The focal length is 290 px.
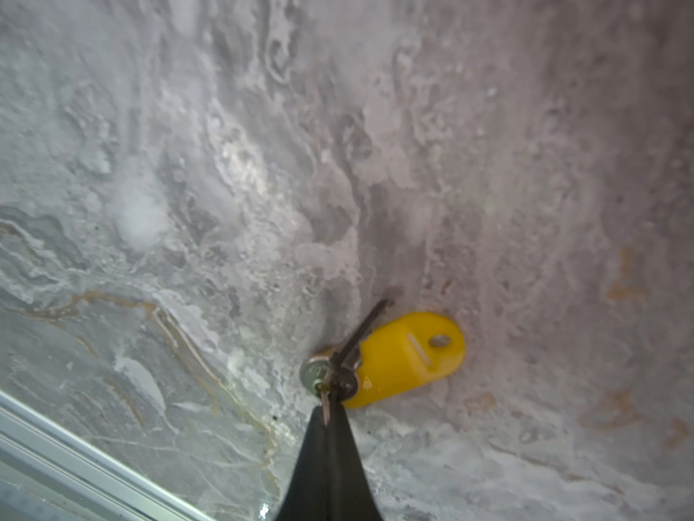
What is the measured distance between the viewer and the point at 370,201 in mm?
67

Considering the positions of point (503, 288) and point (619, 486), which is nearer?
point (503, 288)

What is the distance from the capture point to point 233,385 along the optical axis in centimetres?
10.4

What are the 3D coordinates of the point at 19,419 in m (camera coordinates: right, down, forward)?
(-0.167, 0.076, 0.139)

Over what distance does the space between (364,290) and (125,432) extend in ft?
0.444

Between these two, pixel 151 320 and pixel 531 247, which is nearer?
pixel 531 247

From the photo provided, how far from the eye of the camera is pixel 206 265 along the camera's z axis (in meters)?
0.080

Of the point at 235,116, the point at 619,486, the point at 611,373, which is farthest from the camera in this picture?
the point at 619,486

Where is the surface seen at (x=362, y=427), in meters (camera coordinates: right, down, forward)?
(0.005, 0.055, 0.106)

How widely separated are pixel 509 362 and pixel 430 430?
0.120ft

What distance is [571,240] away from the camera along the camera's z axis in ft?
0.219

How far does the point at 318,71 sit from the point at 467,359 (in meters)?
0.078

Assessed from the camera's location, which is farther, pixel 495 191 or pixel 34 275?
pixel 34 275

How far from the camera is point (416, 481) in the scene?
117 millimetres

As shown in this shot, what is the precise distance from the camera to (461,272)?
73 millimetres

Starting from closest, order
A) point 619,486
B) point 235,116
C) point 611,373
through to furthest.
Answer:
point 235,116 < point 611,373 < point 619,486

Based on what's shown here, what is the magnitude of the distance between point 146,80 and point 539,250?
9.3 cm

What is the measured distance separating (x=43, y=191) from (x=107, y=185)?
21 millimetres

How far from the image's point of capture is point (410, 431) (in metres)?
0.104

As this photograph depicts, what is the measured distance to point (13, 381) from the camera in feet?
0.396

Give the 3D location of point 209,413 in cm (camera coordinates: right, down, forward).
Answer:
(-5.5, 5.7, 11.4)

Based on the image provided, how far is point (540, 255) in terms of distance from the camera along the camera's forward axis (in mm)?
69

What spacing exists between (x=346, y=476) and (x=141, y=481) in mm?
155
